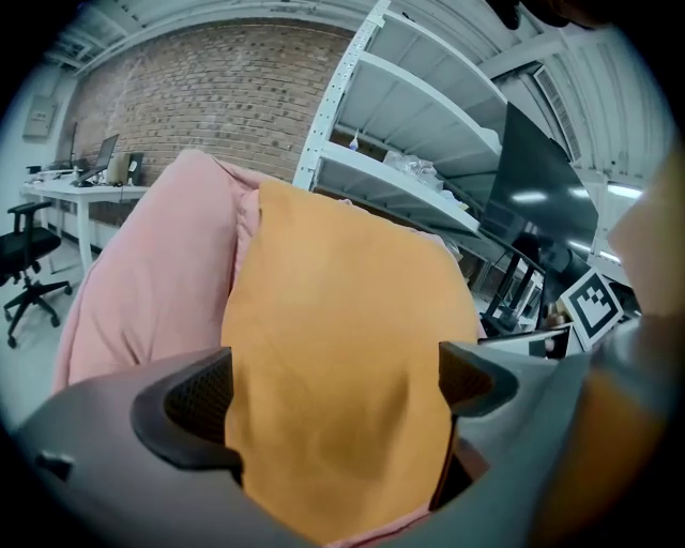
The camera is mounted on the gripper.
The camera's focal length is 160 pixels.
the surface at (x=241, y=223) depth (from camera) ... 24 cm.
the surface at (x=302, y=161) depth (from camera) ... 41 cm.
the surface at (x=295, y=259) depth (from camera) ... 15 cm.
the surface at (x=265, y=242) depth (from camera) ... 15 cm.
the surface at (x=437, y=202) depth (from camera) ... 53 cm.
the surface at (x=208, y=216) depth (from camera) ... 17 cm.
